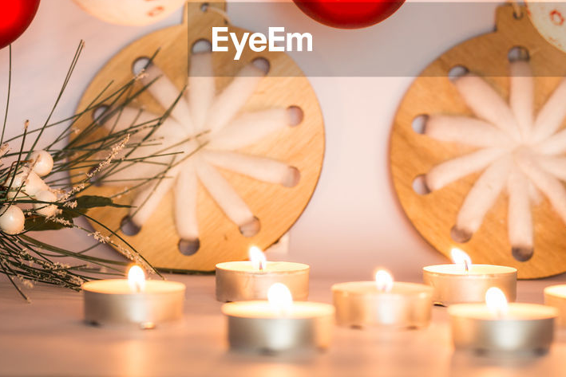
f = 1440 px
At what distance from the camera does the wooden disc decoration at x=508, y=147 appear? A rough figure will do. 27 in
